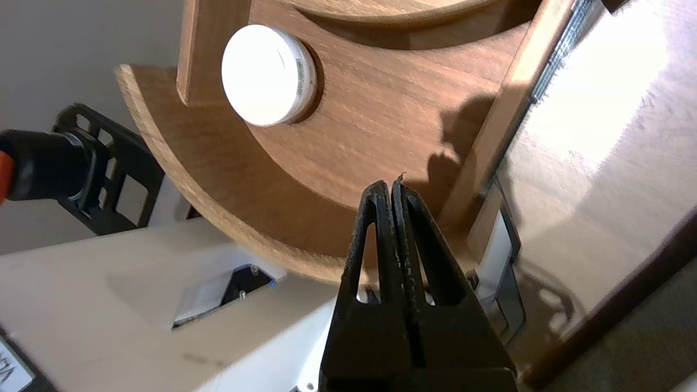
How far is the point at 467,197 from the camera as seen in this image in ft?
0.755

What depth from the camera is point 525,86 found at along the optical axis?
199 millimetres

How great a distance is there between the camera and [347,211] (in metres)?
0.340

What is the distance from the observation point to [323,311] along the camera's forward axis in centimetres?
31.6

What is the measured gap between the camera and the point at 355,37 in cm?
30.2

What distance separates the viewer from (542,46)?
7.48 inches

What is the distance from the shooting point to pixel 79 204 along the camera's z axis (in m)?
0.473

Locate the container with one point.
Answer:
(267, 73)

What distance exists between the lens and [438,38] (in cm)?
27.3
